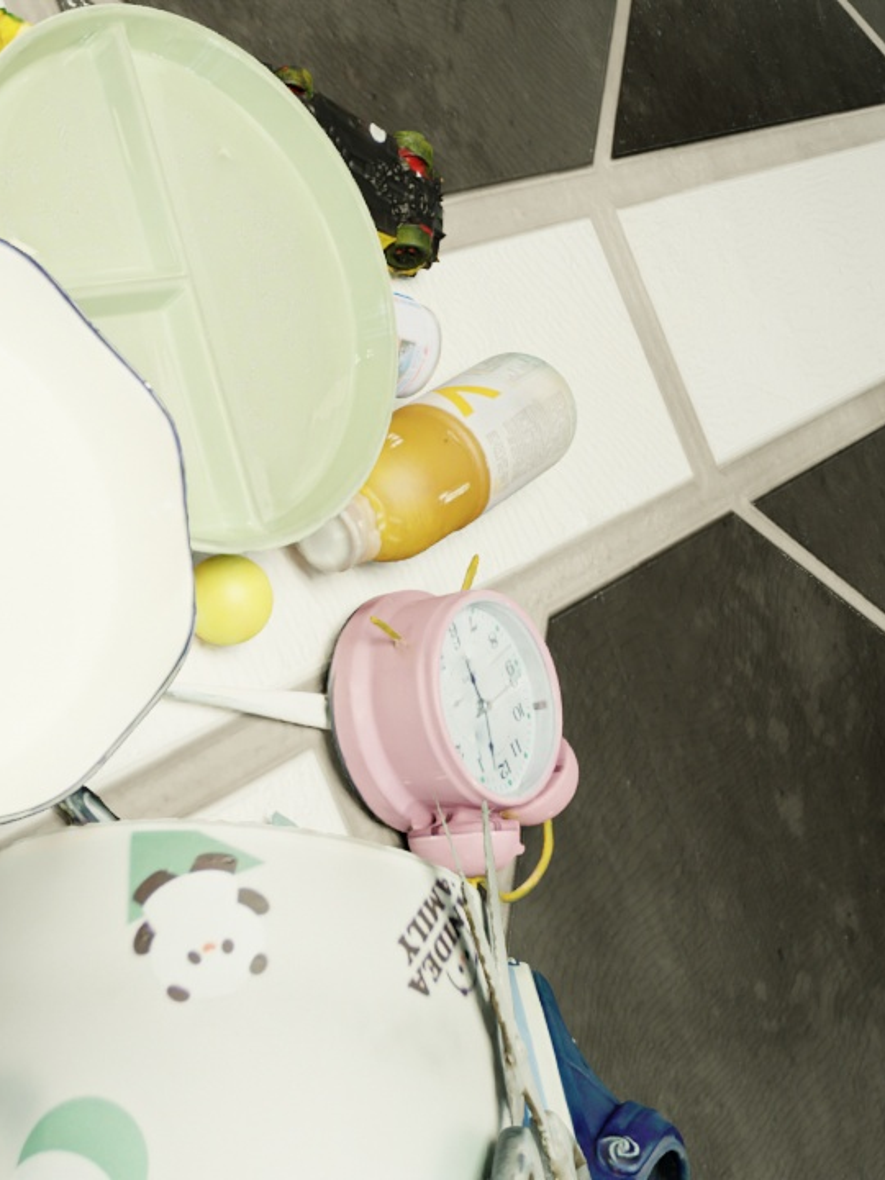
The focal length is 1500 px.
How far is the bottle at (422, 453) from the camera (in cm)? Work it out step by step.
Opposite edges: (298, 556), (564, 378)
Actual span: about 15.8 cm
Span in pixels = sqrt((564 - 298)^2 + (556 - 378)^2) = 320 px
Depth = focal length * actual span / span in pixels = 1500 * 15.8 / 320 = 74.1 cm
